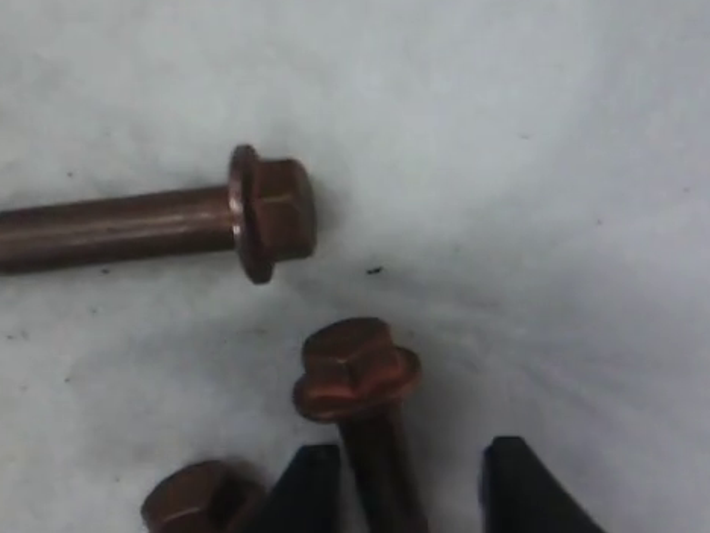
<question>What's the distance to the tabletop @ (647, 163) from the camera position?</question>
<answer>About 125 mm.</answer>
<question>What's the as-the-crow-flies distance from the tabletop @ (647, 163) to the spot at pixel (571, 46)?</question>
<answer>About 24 mm.</answer>
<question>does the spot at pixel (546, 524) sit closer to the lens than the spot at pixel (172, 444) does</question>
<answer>Yes.</answer>
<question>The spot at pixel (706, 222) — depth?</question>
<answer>About 127 mm.</answer>
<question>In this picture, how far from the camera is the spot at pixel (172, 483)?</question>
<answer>About 127 mm.</answer>
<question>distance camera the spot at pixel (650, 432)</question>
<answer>About 136 mm.</answer>
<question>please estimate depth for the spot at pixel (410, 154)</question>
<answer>About 123 mm.</answer>
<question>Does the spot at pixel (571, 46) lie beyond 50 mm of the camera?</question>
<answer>Yes.</answer>
